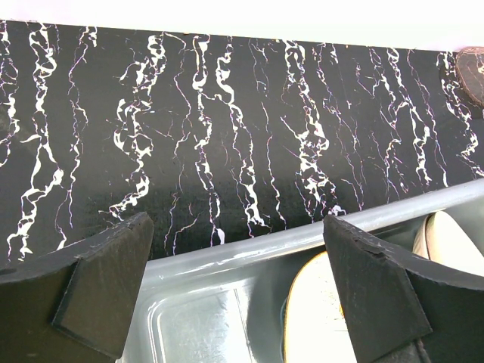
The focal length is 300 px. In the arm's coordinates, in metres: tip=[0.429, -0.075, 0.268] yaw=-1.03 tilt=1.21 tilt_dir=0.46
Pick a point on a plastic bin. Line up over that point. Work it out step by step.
Plastic bin: at (209, 304)
Where the gripper would land: (211, 248)
Error right in the image ~ 0.017 m
Error up in the image ~ -0.052 m
Image right, in the arm's axes = (cos(yaw), sin(yaw)) = (cos(-1.03), sin(-1.03)) = (0.515, -0.857)
Image up, in the arm's axes = (-sin(yaw), cos(yaw)) = (0.857, 0.515)
Move = error right * image right + error up * image up = 0.017 * (0.515, -0.857) + (-0.052) * (0.857, 0.515) = (-0.036, -0.041) m
Goal = tip + move = (0.429, -0.075) + (-0.036, -0.041) = (0.393, -0.116) m
Distance to move = sqrt((-0.036)**2 + (-0.041)**2) = 0.055 m
Lined up before moving (within 0.02 m)? 0.055 >= 0.02, so no
